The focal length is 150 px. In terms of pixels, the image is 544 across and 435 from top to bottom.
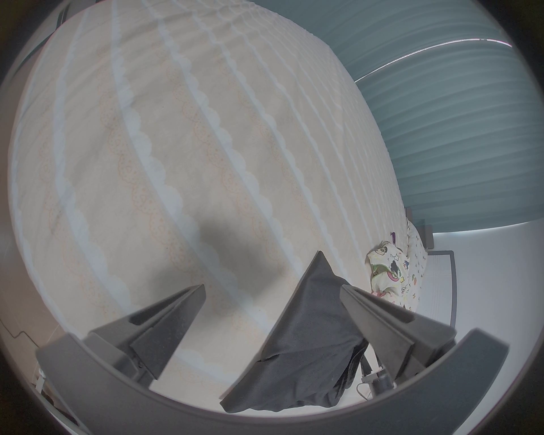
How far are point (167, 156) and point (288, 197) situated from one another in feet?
0.452

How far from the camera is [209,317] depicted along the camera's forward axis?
4.38 inches

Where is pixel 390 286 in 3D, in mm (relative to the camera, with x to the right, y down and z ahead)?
(309, 179, 293)

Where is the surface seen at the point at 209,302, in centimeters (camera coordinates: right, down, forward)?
(-5.4, 7.6, 11.4)

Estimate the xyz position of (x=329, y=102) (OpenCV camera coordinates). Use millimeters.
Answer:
(153, -301, 308)

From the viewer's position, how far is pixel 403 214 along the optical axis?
2.861 feet

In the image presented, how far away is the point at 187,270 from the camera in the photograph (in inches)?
4.26

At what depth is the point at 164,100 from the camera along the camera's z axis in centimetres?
10.1

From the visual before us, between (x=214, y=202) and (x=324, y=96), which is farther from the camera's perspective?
(x=324, y=96)

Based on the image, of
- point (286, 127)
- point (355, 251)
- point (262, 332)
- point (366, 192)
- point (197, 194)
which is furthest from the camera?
point (366, 192)

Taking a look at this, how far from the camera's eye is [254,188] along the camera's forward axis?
0.507 ft

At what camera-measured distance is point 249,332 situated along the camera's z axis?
0.132 metres

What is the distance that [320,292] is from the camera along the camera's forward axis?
0.182 metres

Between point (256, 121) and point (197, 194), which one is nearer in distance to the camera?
point (197, 194)

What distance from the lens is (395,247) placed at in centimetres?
36.5

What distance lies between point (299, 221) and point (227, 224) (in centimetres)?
9.6

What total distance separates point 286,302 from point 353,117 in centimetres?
59.5

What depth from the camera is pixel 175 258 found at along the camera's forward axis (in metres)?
0.104

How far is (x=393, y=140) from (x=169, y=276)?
1642 millimetres

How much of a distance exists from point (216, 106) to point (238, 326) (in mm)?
235

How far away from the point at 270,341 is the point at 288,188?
184mm

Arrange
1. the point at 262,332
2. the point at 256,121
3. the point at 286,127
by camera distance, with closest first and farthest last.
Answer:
the point at 262,332
the point at 256,121
the point at 286,127

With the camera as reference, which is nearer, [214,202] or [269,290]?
[214,202]
